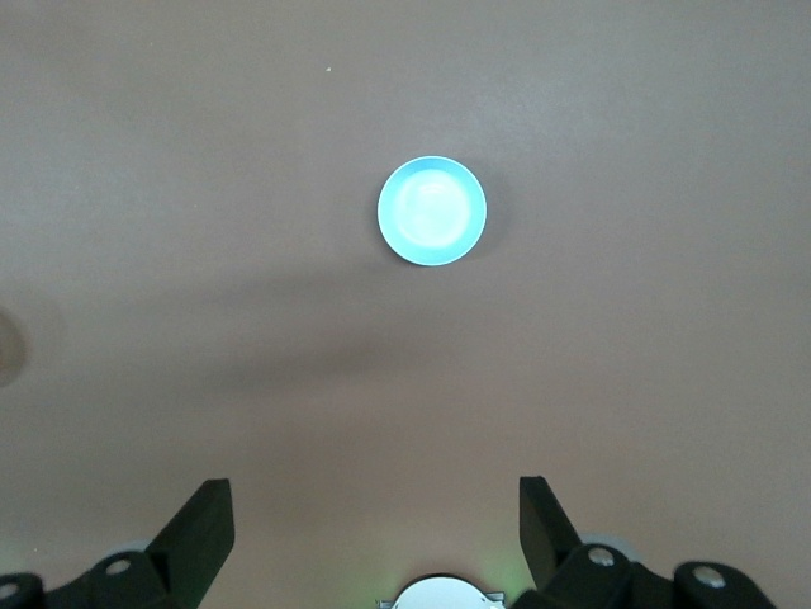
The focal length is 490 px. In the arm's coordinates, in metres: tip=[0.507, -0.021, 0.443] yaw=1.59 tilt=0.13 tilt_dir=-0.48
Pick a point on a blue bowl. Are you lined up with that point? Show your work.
Blue bowl: at (432, 206)
Going straight down, the gripper lands at: (418, 272)
Gap right in the picture ≈ 0.018 m
Gap up in the picture ≈ 0.080 m
Picture right, in the arm's axes = (cos(yaw), sin(yaw)) = (cos(1.59), sin(1.59)) = (-0.019, 1.000)
Picture up, in the arm's axes = (-sin(yaw), cos(yaw)) = (-1.000, -0.019)
Move = gap right * picture right + gap up * picture up = 0.018 * (-0.019, 1.000) + 0.080 * (-1.000, -0.019) = (-0.080, 0.016) m
Target = tip + move = (0.507, -0.021) + (-0.080, 0.016) = (0.427, -0.005) m
Length of the move = sqrt((-0.080)^2 + 0.016^2) = 0.082 m
Lined up (within 0.02 m)? 0.082 >= 0.02, so no
